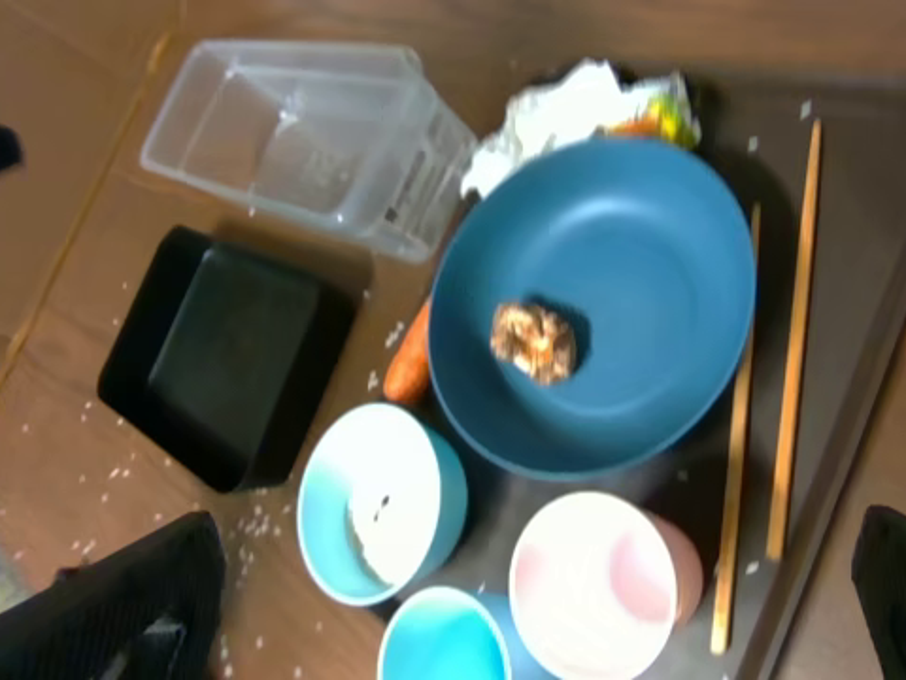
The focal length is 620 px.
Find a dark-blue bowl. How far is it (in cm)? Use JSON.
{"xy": [606, 237], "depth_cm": 39.6}
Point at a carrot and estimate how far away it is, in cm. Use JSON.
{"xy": [408, 376], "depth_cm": 41.9}
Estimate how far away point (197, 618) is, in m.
0.083
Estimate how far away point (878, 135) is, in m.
0.334
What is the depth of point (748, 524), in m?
0.312
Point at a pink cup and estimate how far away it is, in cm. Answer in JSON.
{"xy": [606, 584], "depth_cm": 25.7}
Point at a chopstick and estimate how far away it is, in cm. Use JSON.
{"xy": [786, 444], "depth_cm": 31.0}
